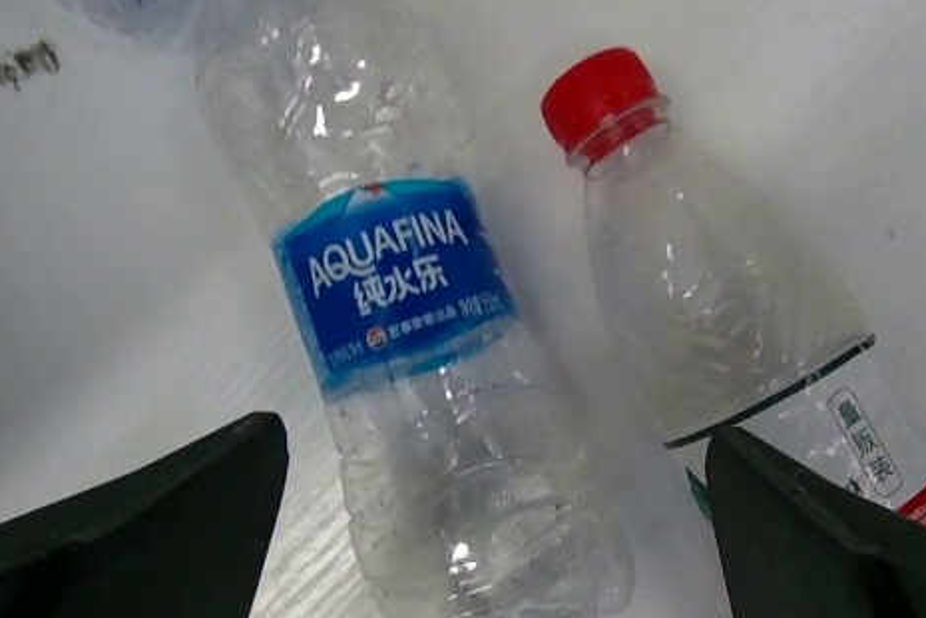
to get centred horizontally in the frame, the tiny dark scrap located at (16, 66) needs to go right.
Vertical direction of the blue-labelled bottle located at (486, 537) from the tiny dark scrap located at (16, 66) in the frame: down
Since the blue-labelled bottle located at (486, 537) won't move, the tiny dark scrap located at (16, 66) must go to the right in the image to meet it.
